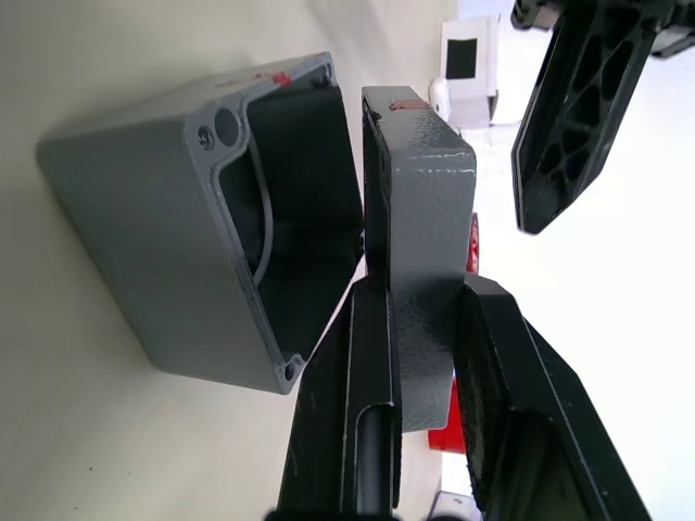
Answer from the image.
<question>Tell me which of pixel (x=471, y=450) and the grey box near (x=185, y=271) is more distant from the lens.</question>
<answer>Looks like the grey box near (x=185, y=271).</answer>
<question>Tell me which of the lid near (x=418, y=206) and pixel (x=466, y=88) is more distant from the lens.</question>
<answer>Looks like pixel (x=466, y=88).</answer>
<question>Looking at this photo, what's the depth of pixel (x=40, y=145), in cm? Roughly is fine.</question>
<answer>The depth is 8 centimeters.</answer>
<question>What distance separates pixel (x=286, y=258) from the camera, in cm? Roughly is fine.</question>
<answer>16 centimeters from the camera.</answer>
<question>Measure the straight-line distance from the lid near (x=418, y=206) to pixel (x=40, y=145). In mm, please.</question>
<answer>My estimate is 77 millimeters.</answer>
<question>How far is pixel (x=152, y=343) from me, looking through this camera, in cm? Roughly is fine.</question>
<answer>Somewhere near 11 centimeters.</answer>
